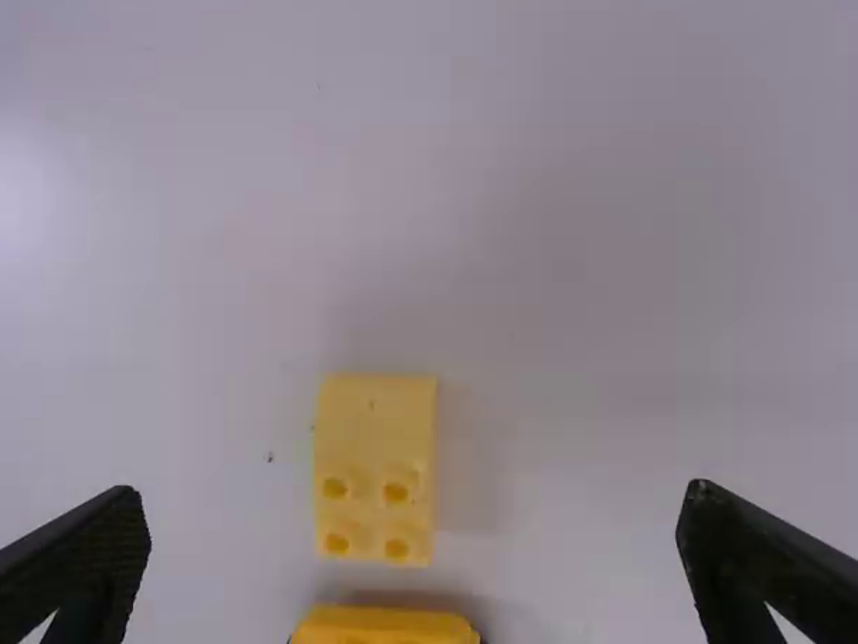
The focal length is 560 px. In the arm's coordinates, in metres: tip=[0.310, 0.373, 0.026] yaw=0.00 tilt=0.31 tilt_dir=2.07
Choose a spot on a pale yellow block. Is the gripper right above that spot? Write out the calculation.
Pale yellow block: pixel (374, 460)
Where the gripper would land: (436, 421)
Error right in the picture ≈ -0.015 m
Error up in the picture ≈ -0.009 m
Picture right, in the arm's axes = (cos(yaw), sin(yaw)) = (cos(0.00), sin(0.00)) = (1.000, 0.000)
Picture up, in the arm's axes = (-sin(yaw), cos(yaw)) = (0.000, 1.000)
Move = error right × picture right + error up × picture up = -0.015 × (1.000, 0.000) + (-0.009) × (0.000, 1.000) = (-0.015, -0.009) m
New position = tip + move = (0.310, 0.373) + (-0.015, -0.009) = (0.295, 0.364) m
Distance to move = √((-0.015)² + (-0.009)²) = 0.017 m
Lined up (within 0.02 m)? 0.017 < 0.02, so yes
